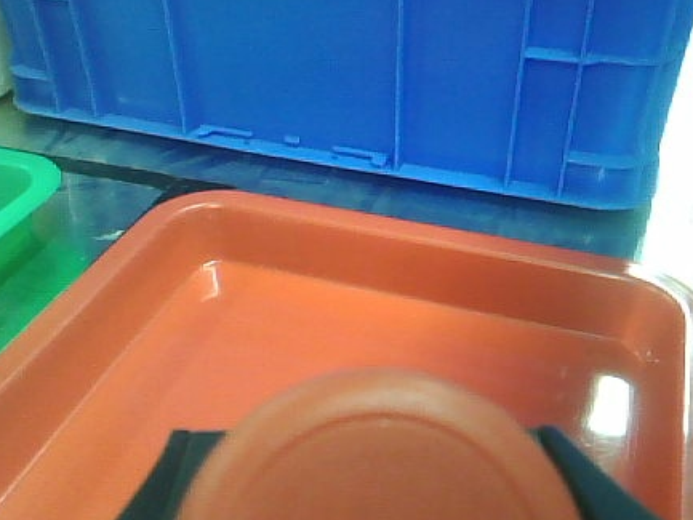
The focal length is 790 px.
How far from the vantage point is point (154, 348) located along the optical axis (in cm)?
35.2

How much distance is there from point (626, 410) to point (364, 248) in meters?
0.14

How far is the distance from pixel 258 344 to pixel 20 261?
0.471ft

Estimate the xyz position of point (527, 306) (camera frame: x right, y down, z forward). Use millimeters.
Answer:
(81, 21, 353)

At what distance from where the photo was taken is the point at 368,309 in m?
0.37

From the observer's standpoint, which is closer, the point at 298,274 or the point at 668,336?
the point at 668,336

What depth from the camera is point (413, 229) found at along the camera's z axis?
1.205 feet

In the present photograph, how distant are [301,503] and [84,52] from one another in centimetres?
47.0

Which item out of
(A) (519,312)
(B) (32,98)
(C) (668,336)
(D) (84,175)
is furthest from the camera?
(B) (32,98)

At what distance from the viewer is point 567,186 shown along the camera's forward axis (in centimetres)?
42.8

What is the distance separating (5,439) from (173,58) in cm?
25.7

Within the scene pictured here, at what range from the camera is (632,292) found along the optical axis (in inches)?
13.15

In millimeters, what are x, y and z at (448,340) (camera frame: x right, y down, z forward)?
(46, 36, 351)

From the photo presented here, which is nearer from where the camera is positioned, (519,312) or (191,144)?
(519,312)

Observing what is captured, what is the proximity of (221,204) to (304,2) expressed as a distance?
12.2 centimetres

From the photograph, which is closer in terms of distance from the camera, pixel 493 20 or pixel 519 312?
pixel 519 312

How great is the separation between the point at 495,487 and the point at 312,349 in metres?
0.27

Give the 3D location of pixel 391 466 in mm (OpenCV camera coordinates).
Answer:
(4, 20, 77)

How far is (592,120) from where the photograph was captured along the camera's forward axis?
40.7cm

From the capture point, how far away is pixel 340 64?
440mm

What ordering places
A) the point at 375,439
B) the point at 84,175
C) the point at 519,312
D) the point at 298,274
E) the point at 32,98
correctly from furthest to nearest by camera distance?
the point at 32,98 → the point at 84,175 → the point at 298,274 → the point at 519,312 → the point at 375,439

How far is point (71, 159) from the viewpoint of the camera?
49.9 cm

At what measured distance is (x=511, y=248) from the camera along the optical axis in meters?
0.35
